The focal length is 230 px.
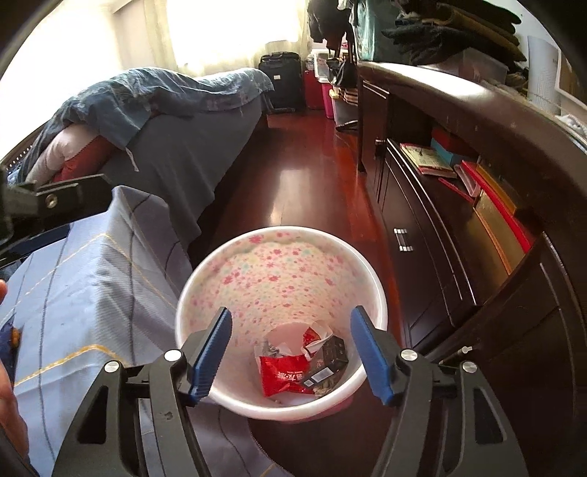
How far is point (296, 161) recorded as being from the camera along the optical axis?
4.374ft

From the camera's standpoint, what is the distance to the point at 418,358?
0.066m

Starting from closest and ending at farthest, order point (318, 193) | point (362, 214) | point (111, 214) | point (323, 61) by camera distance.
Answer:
point (111, 214) → point (362, 214) → point (318, 193) → point (323, 61)

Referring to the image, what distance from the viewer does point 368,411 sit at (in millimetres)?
427

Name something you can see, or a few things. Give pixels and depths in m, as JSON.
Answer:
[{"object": "waste bin", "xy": [374, 294], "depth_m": 0.210}, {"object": "black suitcase", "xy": [281, 79], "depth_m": 1.873}, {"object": "dark cabinet", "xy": [433, 257], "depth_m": 0.385}, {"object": "bed", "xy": [176, 125], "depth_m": 0.571}, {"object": "red wrapper", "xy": [283, 374], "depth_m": 0.347}, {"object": "dark cigarette pack", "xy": [328, 361], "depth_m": 0.319}]

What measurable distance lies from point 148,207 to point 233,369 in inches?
14.02

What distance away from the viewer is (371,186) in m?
0.925

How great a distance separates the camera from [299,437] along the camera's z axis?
0.403m

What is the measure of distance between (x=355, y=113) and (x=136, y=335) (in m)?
1.875

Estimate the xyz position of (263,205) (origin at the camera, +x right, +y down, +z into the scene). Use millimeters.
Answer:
(-126, -224, 1056)

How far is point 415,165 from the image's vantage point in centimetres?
49.8

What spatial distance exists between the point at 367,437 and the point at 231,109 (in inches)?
55.13

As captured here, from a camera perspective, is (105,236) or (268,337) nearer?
(105,236)

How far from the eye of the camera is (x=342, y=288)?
29.9 centimetres

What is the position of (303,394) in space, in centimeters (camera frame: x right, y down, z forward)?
(2.5, 24.9, 33.7)

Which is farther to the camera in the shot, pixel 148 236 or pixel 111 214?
pixel 148 236

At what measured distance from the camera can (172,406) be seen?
46mm

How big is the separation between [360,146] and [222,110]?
0.721 metres
